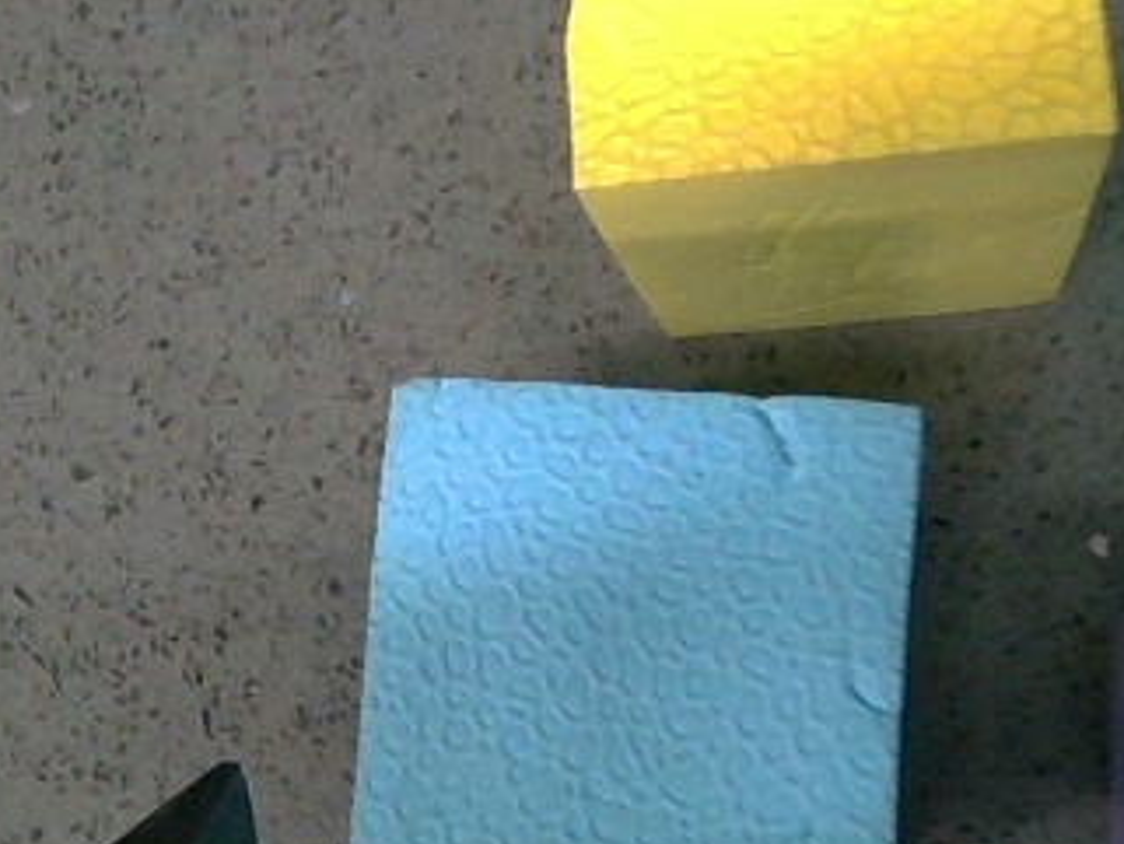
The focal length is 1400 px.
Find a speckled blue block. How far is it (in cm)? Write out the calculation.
Position in the image: (642, 593)
Endpoints: (369, 653), (901, 685)
Apparent size = √((901 − 369)² + (685 − 653)²) = 533 px
True size ≈ 5.6 cm
Depth = focal length × true size ÷ apparent size = 1400 × 5.6 ÷ 533 = 14.7 cm
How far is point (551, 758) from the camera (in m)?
0.143
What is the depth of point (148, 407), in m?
0.222
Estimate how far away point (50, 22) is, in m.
0.236
